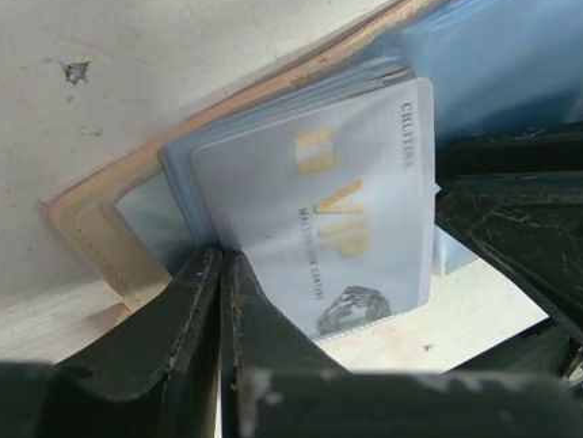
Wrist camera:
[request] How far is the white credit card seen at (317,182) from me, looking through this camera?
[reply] 141 mm.
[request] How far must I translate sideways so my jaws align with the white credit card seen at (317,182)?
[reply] 23 mm right.
